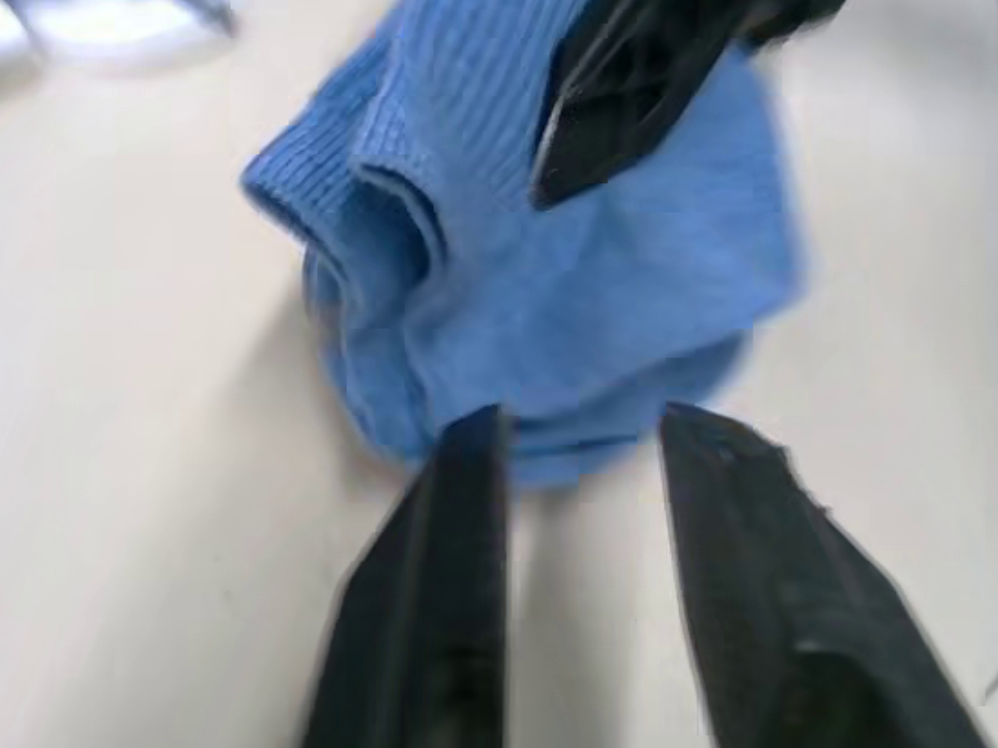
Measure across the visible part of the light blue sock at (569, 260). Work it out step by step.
Real size: about 8.3 cm
Opposite edges: (336, 72), (719, 380)
Apparent size = sqrt((719 - 336)^2 + (380 - 72)^2) = 491 px
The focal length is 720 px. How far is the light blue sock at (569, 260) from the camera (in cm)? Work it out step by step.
Distance from the camera = focal length * real size / apparent size = 720 * 8.3 / 491 = 12.2 cm
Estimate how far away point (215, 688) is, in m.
0.11
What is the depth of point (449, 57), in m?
0.11
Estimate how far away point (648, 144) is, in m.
0.13
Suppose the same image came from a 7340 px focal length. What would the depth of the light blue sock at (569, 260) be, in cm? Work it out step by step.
Distance from the camera = focal length * real size / apparent size = 7340 * 8.3 / 491 = 124.1 cm
